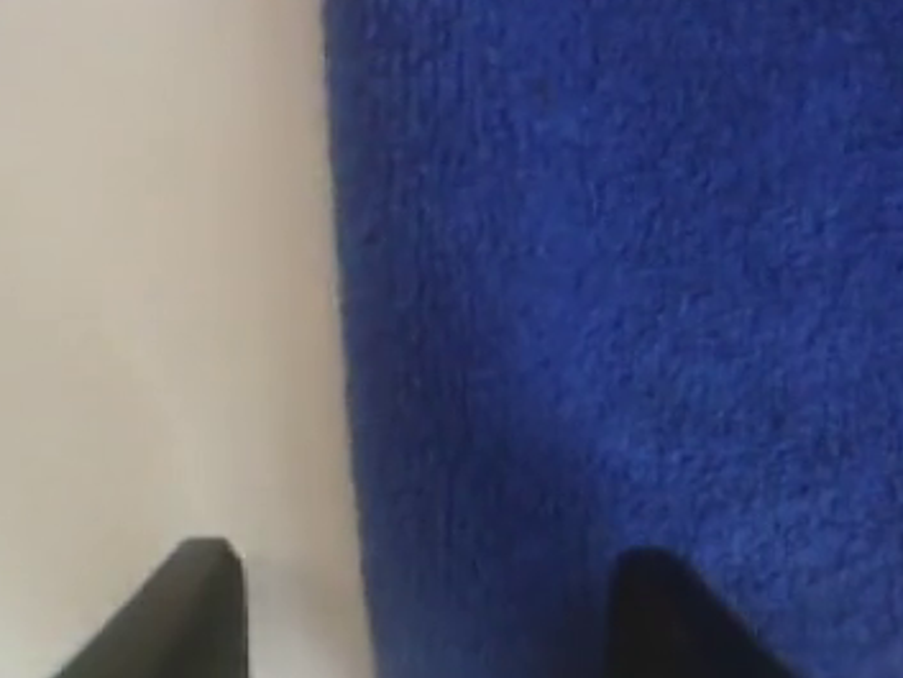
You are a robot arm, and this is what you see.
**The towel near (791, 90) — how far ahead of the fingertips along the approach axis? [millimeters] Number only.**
22

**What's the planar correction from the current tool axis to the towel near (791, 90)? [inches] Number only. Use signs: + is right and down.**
1.4, -1.9

